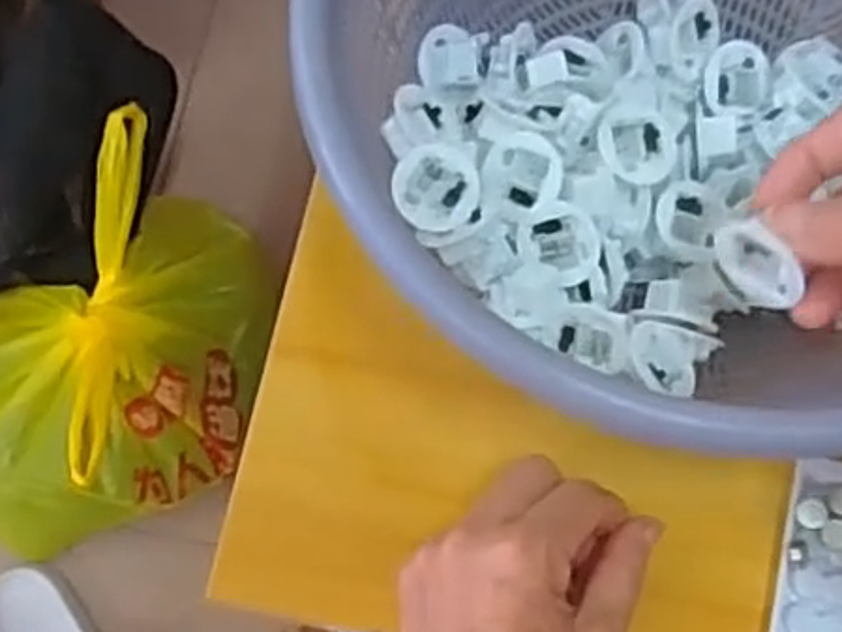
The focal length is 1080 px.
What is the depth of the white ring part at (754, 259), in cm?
34.1
